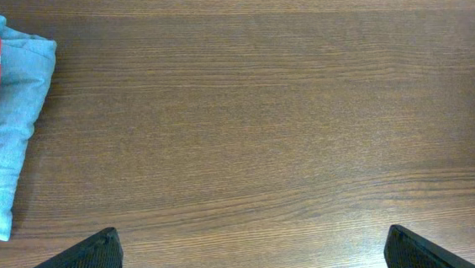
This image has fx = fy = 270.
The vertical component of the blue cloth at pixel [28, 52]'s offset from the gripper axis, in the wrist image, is 0.035 m up.
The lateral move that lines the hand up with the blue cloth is 0.235 m left.
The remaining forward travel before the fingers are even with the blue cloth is 0.220 m.
